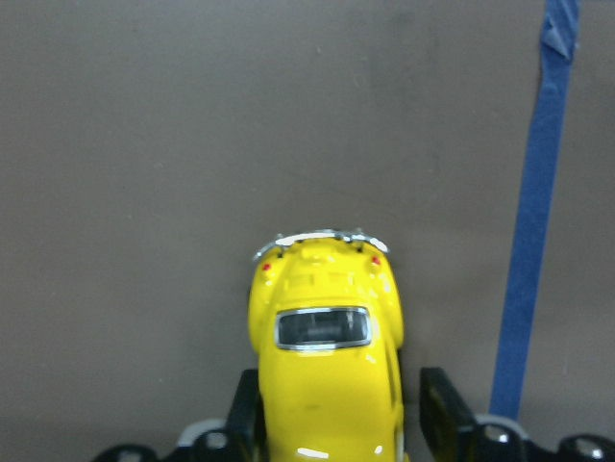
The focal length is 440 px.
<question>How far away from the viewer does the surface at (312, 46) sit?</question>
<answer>141 millimetres</answer>
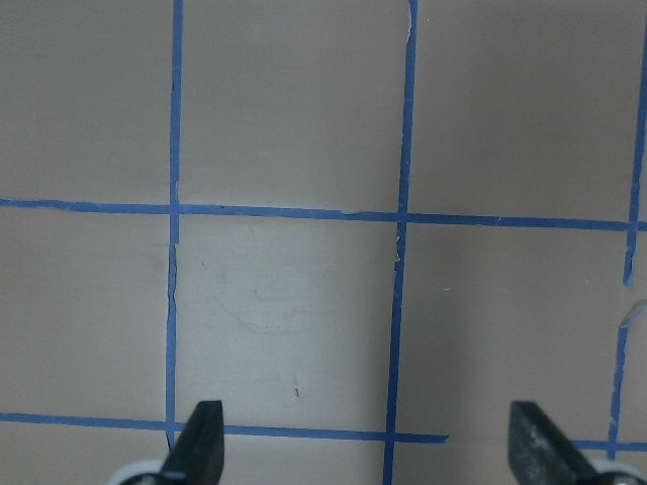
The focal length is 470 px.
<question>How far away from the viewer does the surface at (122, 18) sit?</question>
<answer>482 millimetres</answer>
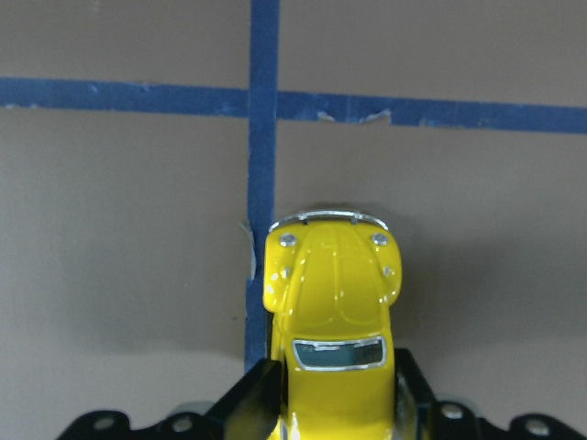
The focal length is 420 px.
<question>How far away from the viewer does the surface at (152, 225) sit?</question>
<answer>154 millimetres</answer>
